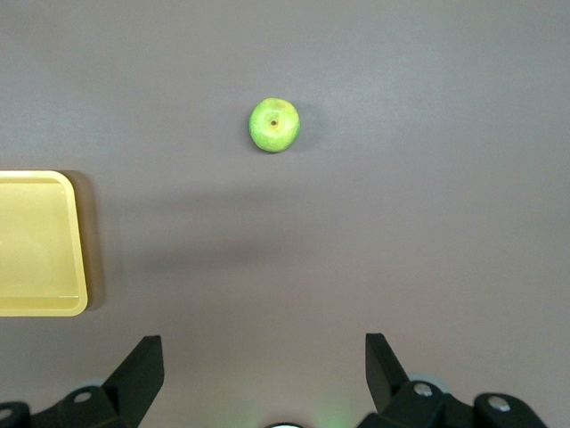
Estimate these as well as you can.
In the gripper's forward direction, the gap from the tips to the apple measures 0.368 metres.
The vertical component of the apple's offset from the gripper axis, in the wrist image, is 0.160 metres up.
